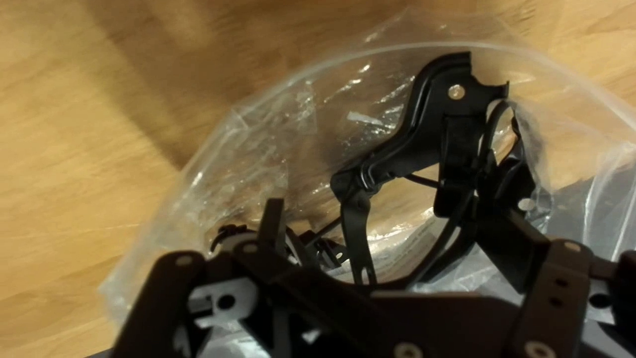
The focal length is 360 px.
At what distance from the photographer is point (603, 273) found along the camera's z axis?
11.3 centimetres

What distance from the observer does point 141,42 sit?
14.1 cm

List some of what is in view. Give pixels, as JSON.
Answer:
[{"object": "clear plastic bag", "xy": [234, 163]}]

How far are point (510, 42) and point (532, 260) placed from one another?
0.11 meters

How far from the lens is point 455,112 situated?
0.17m

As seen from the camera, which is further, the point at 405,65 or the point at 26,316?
the point at 26,316

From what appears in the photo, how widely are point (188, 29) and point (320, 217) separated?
0.473 ft

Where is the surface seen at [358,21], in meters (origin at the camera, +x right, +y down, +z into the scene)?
(0.016, -0.067, 0.154)

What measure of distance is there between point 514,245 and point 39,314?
1.153 ft

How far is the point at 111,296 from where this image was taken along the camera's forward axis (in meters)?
0.29

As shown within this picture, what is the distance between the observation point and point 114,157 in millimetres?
180

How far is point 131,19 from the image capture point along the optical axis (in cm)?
13.4

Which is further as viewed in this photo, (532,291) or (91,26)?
(91,26)

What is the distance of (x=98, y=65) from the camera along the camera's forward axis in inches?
5.62

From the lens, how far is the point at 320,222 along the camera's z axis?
0.821 ft

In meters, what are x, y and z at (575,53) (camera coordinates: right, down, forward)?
(0.136, -0.068, 0.195)

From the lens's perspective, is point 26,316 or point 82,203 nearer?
point 82,203
